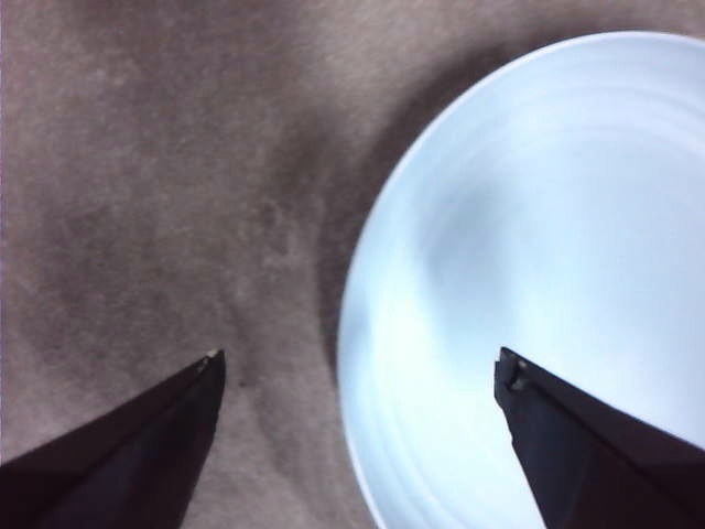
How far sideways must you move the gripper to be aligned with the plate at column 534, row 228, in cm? 6.2 centimeters to the right.
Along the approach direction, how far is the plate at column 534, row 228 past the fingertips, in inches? Approximately 2.2 inches.
